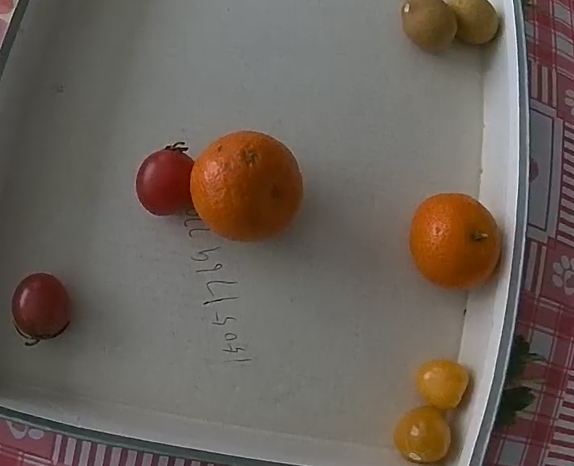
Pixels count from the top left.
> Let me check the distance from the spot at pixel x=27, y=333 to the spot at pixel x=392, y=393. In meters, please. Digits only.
0.150
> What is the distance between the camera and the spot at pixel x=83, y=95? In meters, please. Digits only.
0.201
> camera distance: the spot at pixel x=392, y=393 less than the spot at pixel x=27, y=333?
no
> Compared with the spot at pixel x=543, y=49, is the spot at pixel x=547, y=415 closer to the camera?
yes
